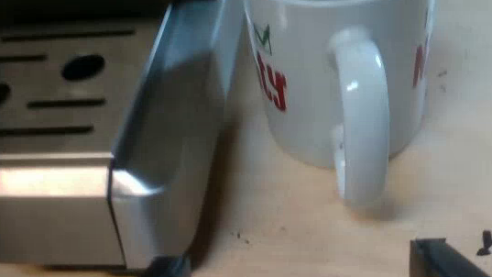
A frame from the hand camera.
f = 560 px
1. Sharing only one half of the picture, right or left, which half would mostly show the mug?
right
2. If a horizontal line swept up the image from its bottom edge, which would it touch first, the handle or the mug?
the handle
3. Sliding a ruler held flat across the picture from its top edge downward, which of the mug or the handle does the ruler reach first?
the mug
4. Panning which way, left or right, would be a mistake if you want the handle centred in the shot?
left
